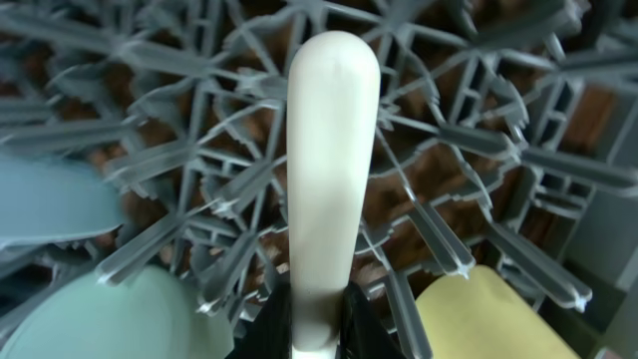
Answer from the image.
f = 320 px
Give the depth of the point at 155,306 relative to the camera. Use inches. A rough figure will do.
7 in

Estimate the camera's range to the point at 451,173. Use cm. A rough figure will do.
22 cm

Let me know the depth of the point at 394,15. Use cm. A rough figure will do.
19 cm

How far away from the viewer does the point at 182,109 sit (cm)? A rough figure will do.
22 cm

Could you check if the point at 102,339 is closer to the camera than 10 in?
yes

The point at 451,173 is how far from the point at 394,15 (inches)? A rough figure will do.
4 in

